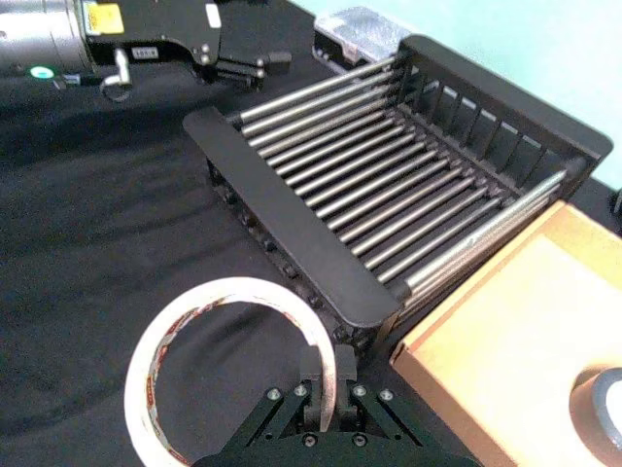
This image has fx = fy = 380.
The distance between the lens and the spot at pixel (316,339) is 0.181 m.
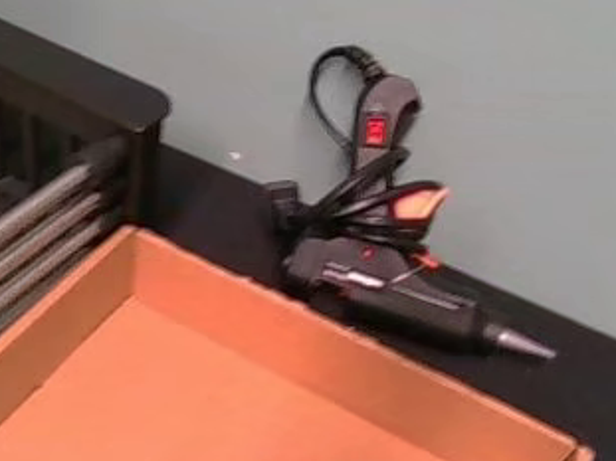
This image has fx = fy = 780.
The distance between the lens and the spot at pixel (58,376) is 0.308 m.
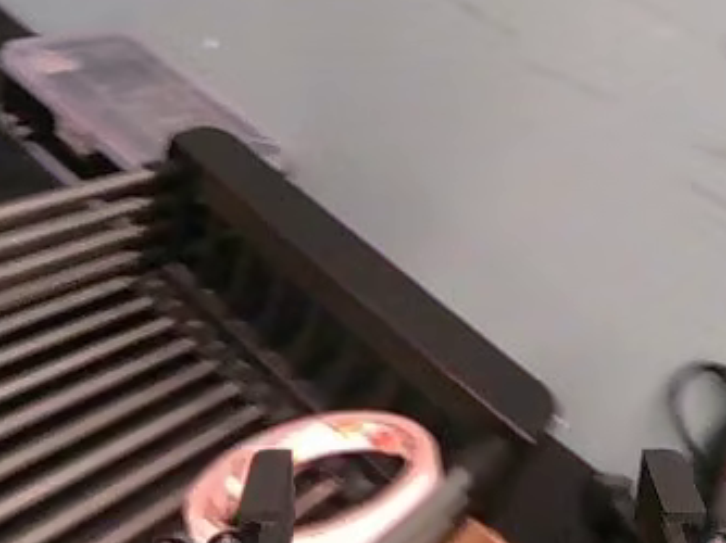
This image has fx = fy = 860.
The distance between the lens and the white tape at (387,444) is 0.349 m.
